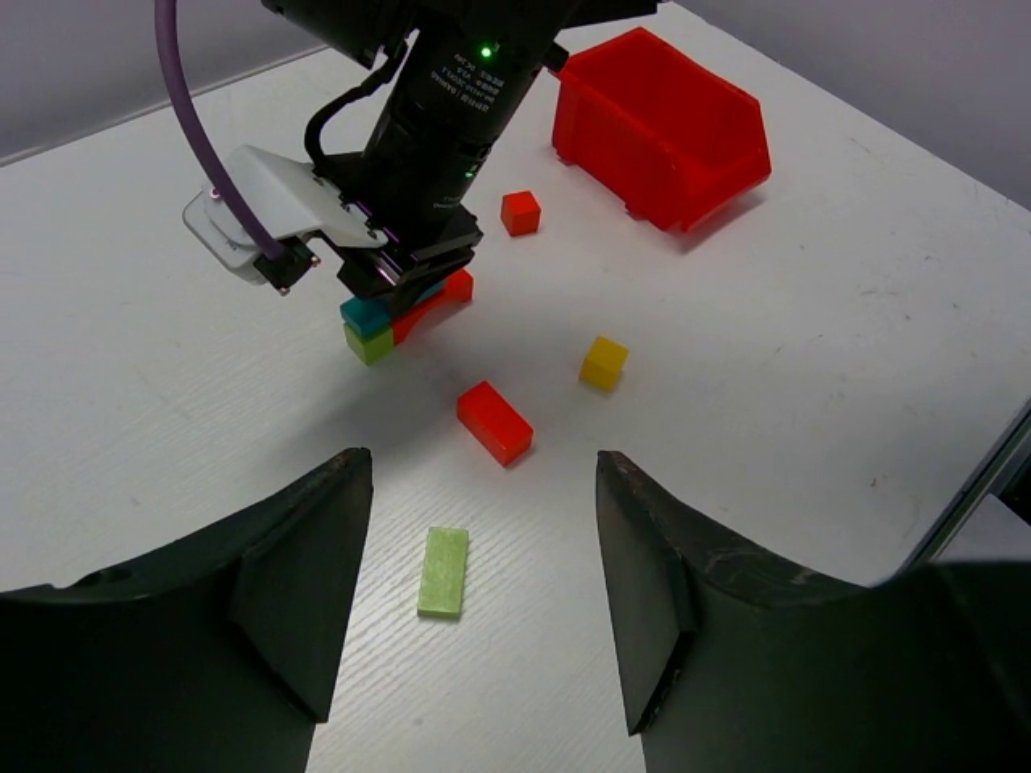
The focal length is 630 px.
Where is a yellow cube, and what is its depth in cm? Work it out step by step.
Location: (604, 363)
Opposite edges: (594, 389), (613, 341)
Size in pixels = √((613 - 594)² + (389 - 341)²) = 52 px
Physical size ≈ 3.7 cm
Depth = focal length · physical size / size in pixels = 630 · 3.7 / 52 = 44.8 cm
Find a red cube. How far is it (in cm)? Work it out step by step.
Location: (519, 211)
Opposite edges: (521, 190), (521, 235)
Size in pixels = 235 - 190 = 45 px
Physical size ≈ 3.7 cm
Depth = focal length · physical size / size in pixels = 630 · 3.7 / 45 = 51.8 cm
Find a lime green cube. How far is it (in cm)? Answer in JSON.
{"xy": [368, 343], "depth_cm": 43.7}
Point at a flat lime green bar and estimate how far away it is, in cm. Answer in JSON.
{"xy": [443, 572], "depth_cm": 36.8}
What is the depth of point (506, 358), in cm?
46.7
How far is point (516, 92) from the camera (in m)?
0.287
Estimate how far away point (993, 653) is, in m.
0.032
